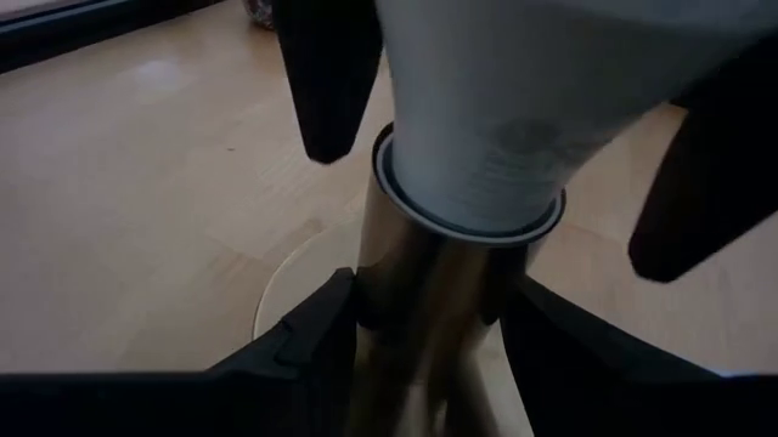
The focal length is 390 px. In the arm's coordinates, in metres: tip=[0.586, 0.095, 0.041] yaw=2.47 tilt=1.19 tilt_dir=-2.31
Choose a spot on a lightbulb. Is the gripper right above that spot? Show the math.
Lightbulb: at (511, 109)
Spot straight below the gripper: (411, 336)
Offset right in the image ≈ -0.006 m, after correcting for the viewing angle (in raw pixels, the point is right of the landing spot)
Offset up in the image ≈ -0.023 m, after correcting for the viewing angle (in raw pixels, the point is above the landing spot)
Image right, in the arm's axes = (cos(yaw), sin(yaw)) = (cos(2.47), sin(2.47)) = (-0.783, 0.622)
Image up, in the arm's axes = (-sin(yaw), cos(yaw)) = (-0.622, -0.783)
Move = offset right × image right + offset up × image up = -0.006 × (-0.783, 0.622) + (-0.023) × (-0.622, -0.783) = (0.019, 0.014) m
Target = tip + move = (0.586, 0.095) + (0.019, 0.014) = (0.605, 0.109) m
Distance to move = √(0.019² + 0.014²) = 0.024 m
Lined up (within 0.02 m)? 0.024 ≥ 0.02, so no
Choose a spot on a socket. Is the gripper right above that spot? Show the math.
Socket: at (419, 291)
Spot straight below the gripper: (411, 336)
Offset right in the image ≈ -0.009 m, after correcting for the viewing angle (in raw pixels, the point is right of the landing spot)
Offset up in the image ≈ -0.020 m, after correcting for the viewing angle (in raw pixels, the point is above the landing spot)
Image right, in the arm's axes = (cos(yaw), sin(yaw)) = (cos(2.47), sin(2.47)) = (-0.783, 0.622)
Image up, in the arm's axes = (-sin(yaw), cos(yaw)) = (-0.622, -0.783)
Move = offset right × image right + offset up × image up = -0.009 × (-0.783, 0.622) + (-0.020) × (-0.622, -0.783) = (0.019, 0.010) m
Target = tip + move = (0.586, 0.095) + (0.019, 0.010) = (0.605, 0.105) m
Distance to move = √(0.019² + 0.010²) = 0.021 m
Lined up (within 0.02 m)? 0.021 ≥ 0.02, so no
